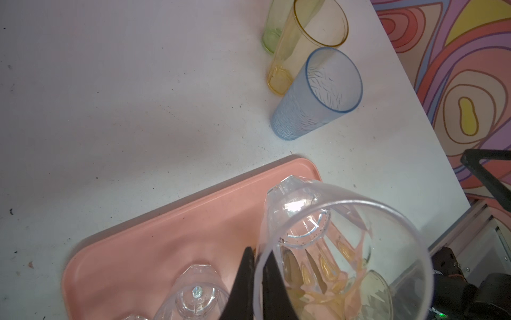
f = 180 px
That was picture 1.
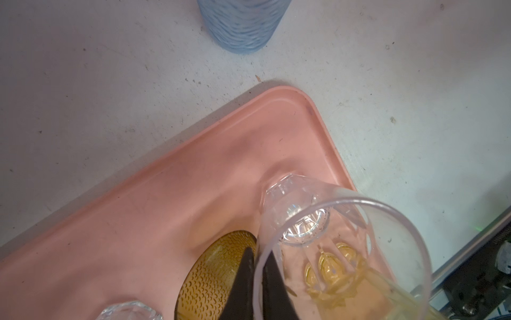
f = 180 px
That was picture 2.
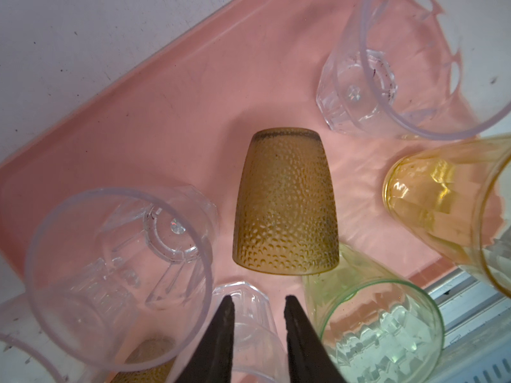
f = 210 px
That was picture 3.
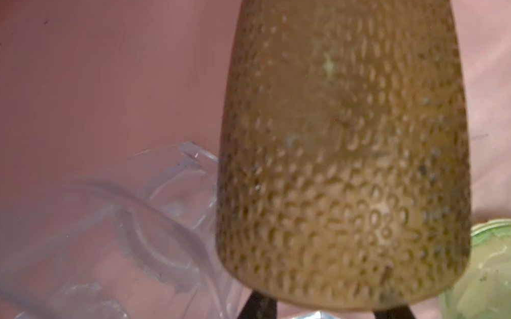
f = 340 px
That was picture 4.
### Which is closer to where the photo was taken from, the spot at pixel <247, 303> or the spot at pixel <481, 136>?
spot at pixel <247, 303>

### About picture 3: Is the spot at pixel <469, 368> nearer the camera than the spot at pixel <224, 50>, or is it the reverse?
spot at pixel <224, 50>

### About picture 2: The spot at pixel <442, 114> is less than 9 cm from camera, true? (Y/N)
N

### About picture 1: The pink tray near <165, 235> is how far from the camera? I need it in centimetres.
25.3

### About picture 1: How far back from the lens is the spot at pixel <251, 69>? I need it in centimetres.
35.1

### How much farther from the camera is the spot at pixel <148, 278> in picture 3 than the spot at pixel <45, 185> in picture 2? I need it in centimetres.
4.8

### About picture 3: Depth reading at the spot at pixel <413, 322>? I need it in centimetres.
13.5

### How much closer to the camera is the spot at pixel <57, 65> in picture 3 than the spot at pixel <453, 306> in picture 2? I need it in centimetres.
5.3

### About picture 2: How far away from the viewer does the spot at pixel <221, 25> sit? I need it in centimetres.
12.4

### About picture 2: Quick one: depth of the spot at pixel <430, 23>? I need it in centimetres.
19.1

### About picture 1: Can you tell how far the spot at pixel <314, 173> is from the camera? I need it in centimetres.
33.9

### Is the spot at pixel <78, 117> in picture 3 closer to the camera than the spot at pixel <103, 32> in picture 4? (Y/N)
N

